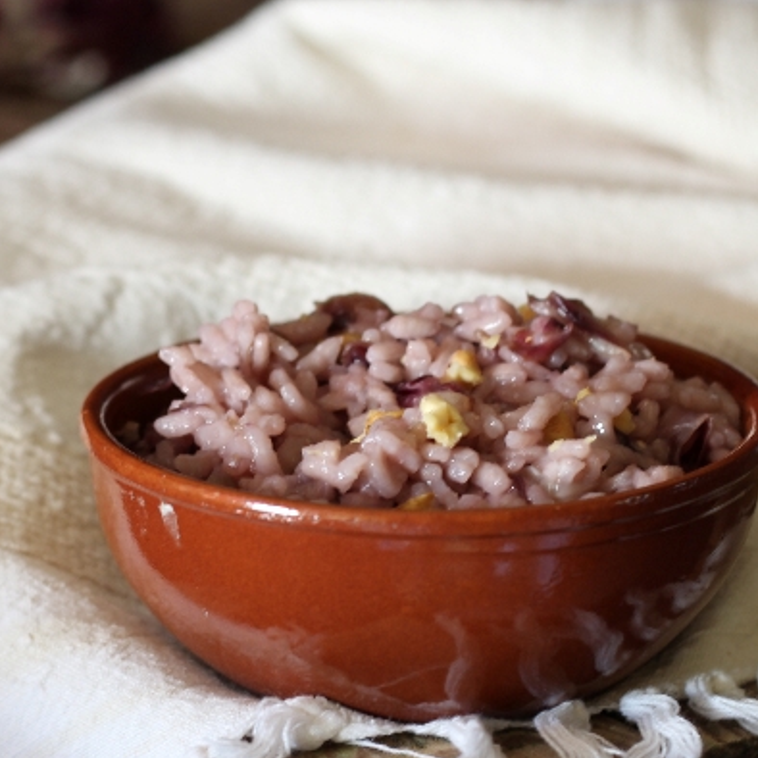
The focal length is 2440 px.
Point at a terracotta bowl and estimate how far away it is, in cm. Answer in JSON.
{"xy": [424, 574], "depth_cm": 45.8}
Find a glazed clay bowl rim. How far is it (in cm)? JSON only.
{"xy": [451, 520], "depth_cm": 45.0}
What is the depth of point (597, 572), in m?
0.460
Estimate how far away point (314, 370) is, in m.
0.498
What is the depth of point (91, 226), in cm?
67.7
